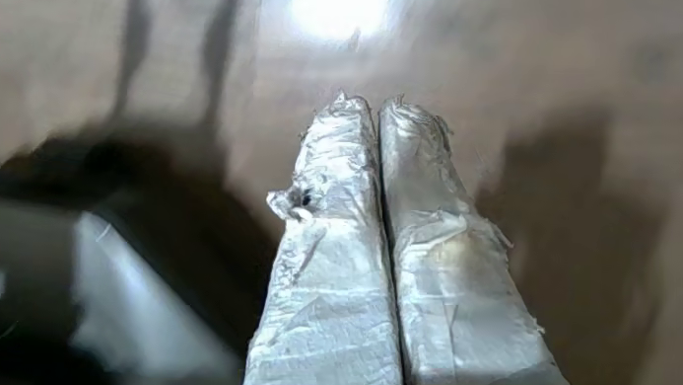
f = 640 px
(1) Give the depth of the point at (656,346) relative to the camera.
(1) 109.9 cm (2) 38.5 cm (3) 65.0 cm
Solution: 3
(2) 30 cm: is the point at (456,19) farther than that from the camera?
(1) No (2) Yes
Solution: 2
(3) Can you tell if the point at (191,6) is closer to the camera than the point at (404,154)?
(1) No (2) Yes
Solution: 1
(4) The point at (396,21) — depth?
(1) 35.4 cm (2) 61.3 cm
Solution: 2
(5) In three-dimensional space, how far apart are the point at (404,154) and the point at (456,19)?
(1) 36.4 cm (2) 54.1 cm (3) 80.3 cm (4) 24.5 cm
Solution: 2
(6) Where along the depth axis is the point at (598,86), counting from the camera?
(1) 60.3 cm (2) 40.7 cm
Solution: 1
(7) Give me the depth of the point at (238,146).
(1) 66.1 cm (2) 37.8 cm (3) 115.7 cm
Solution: 1
